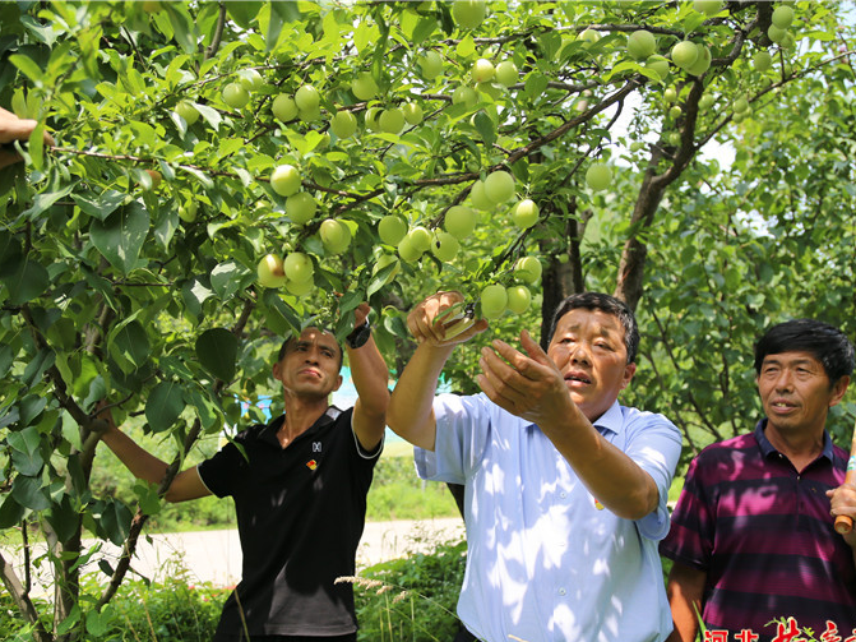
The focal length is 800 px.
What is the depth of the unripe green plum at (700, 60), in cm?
155.9
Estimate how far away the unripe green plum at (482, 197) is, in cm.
131.8
